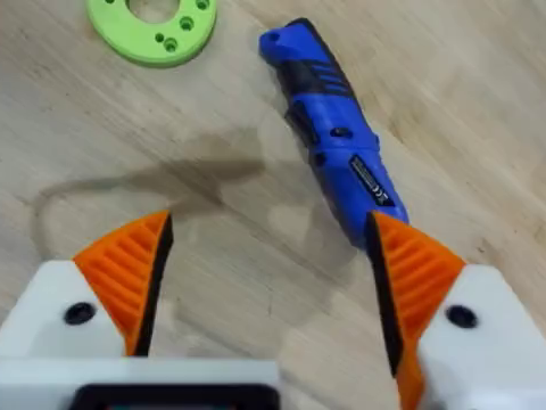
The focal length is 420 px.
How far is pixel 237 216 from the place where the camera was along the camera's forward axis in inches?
13.09

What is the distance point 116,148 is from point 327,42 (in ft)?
0.614

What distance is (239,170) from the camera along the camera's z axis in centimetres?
33.0

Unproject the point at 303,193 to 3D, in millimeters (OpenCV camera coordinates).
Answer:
(25, -10, 345)

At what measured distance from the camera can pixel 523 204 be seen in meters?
0.401

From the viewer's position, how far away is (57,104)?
29.2 cm

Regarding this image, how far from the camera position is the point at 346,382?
14.57 inches

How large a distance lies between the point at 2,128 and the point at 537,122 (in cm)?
45.3

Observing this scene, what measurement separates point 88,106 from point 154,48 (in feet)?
0.212

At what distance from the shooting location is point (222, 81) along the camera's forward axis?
320 mm

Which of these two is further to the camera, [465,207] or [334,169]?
[465,207]

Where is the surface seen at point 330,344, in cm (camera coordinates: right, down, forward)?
(4.9, 12.1, 36.3)

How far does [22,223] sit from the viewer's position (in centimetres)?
29.3

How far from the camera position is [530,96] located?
1.290ft

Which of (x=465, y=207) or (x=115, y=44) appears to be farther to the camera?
(x=465, y=207)

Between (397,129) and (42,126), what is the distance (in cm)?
28.1

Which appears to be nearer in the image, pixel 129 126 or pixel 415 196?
pixel 129 126

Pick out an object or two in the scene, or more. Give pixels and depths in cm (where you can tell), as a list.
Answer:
- green ring disc [154,23]
- blue screwdriver [331,130]: 29.5 cm
